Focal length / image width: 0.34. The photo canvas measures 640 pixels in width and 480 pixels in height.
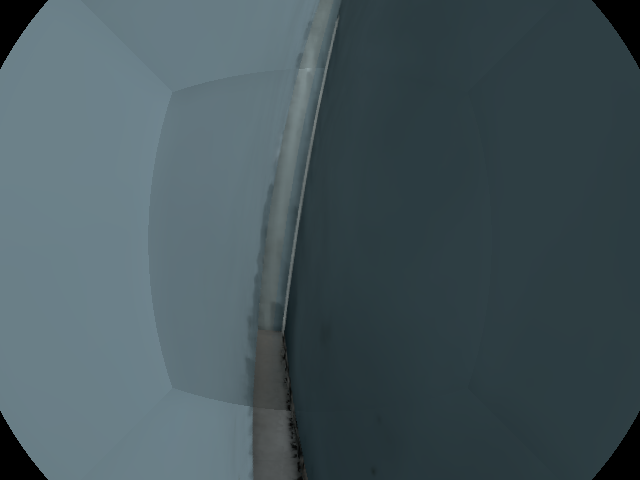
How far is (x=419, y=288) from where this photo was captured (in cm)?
17.2

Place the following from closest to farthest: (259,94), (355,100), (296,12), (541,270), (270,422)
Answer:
(541,270) < (259,94) < (296,12) < (355,100) < (270,422)

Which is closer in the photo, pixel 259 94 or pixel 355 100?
pixel 259 94

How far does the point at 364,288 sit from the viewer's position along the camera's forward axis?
278mm

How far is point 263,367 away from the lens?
90.6 cm

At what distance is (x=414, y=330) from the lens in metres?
0.17

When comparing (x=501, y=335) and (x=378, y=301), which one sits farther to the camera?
(x=378, y=301)

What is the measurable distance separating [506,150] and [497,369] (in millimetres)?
133

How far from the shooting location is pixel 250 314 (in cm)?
38.3

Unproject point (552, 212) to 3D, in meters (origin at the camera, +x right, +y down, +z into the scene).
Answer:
(0.118, -0.014, 0.065)

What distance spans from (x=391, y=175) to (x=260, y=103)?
0.570 feet

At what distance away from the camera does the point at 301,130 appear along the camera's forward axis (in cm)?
107.4

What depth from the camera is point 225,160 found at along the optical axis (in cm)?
7.7

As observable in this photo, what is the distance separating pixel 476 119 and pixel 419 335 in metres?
0.18

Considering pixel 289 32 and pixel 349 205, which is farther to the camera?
pixel 349 205

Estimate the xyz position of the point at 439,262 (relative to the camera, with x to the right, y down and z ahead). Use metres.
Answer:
(0.094, 0.018, 0.153)

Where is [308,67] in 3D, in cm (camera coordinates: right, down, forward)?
(-6.7, -101.1, 100.3)

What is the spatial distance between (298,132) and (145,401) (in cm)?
121.5

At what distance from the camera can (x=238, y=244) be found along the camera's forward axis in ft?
0.50

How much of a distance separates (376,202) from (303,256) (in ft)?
1.78

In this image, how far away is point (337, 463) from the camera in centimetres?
22.7

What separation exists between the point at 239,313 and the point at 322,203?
443mm

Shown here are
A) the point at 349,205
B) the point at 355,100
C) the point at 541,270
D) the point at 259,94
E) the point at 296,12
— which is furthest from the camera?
the point at 355,100
